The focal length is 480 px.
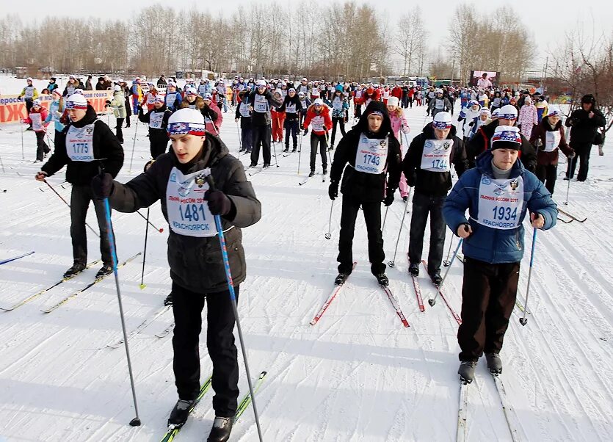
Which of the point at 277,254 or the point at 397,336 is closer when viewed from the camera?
the point at 397,336

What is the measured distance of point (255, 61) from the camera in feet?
248

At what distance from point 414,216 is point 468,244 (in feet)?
6.30

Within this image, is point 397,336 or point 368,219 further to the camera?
point 368,219

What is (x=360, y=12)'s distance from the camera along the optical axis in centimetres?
7331

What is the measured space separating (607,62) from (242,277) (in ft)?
48.2

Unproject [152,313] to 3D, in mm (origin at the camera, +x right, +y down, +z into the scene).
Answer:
(-1477, 890, 4629)

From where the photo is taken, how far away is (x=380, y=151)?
16.7 ft

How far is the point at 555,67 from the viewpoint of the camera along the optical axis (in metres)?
16.7

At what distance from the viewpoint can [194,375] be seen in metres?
3.15

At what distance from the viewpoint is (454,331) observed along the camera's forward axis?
14.7 feet

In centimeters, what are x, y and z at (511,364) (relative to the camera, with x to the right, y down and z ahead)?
(166, 117, 393)

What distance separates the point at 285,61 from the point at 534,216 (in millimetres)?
77969

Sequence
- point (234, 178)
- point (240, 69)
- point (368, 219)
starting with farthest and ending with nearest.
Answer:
point (240, 69) > point (368, 219) > point (234, 178)

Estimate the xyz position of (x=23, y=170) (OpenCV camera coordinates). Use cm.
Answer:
(-644, -114, 1098)

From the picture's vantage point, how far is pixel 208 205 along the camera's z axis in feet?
8.06

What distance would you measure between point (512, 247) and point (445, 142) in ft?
6.72

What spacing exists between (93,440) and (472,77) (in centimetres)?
5586

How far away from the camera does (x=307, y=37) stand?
7712 centimetres

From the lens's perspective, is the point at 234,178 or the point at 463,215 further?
the point at 463,215

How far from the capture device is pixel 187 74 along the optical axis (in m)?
63.9

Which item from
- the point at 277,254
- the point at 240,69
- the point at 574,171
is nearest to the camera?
the point at 277,254

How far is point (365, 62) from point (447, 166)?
7199 cm
